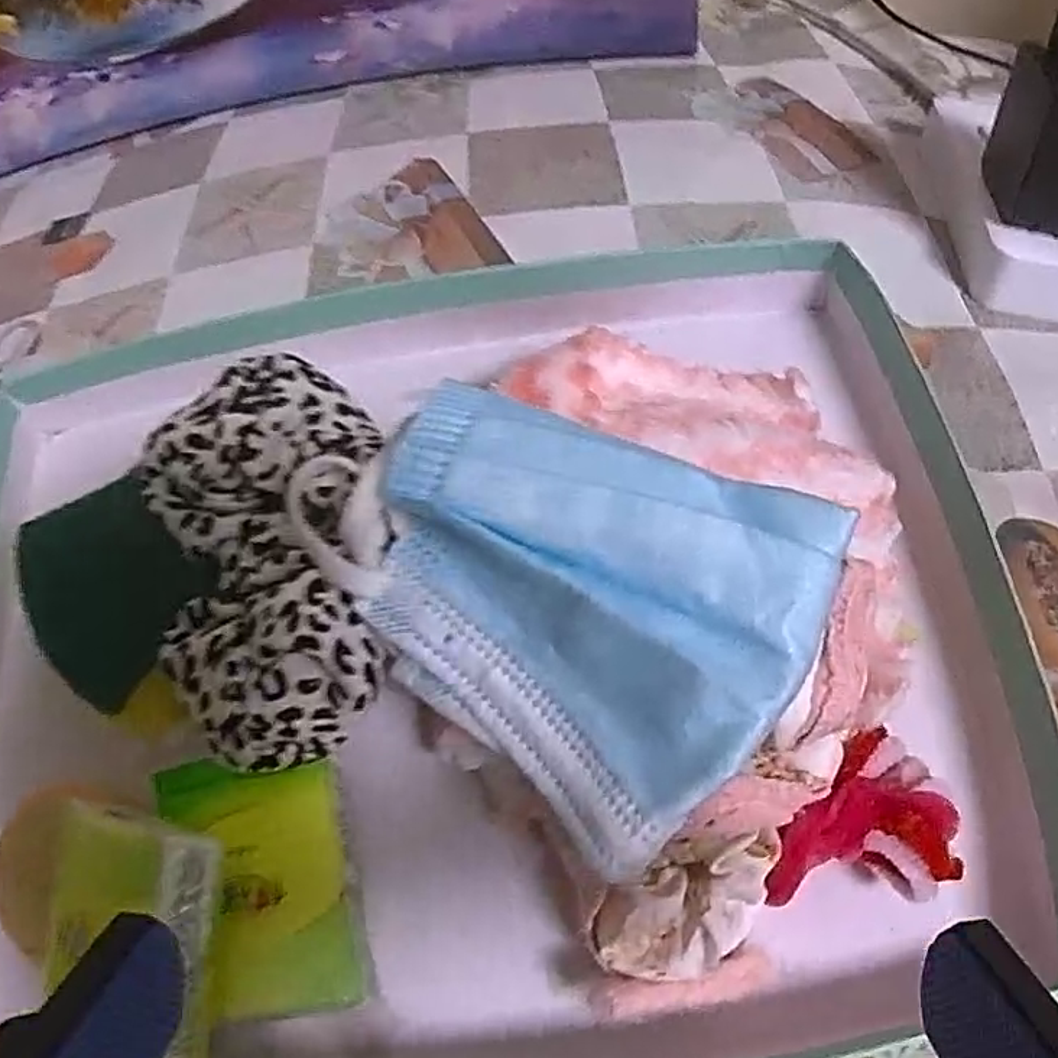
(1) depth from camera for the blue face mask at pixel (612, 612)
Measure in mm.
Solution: 157 mm
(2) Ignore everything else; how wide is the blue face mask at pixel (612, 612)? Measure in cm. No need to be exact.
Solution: 7 cm
